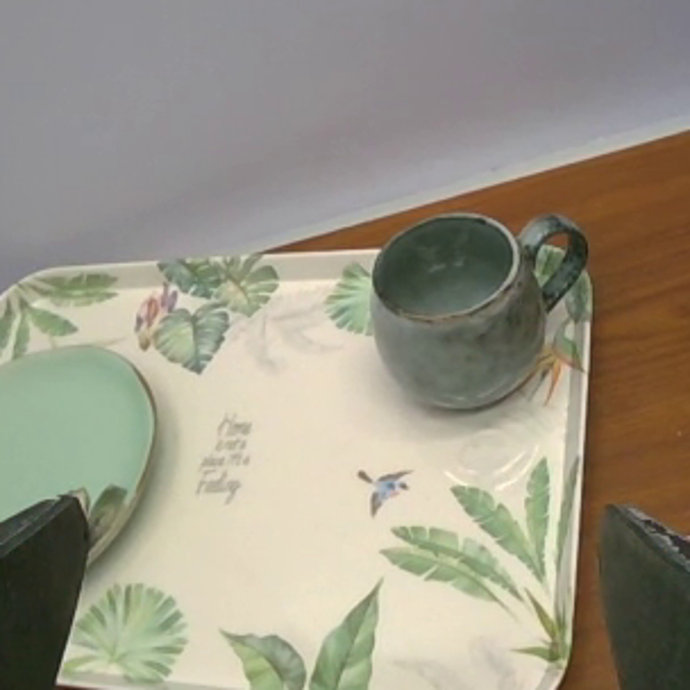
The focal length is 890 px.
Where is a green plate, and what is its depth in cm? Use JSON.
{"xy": [57, 423], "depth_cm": 57.7}
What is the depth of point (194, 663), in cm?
46.2
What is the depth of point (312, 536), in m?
0.490
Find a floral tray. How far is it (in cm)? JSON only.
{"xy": [343, 552], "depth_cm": 48.0}
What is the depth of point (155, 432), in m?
0.538
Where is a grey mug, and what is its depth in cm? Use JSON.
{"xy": [430, 268], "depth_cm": 49.8}
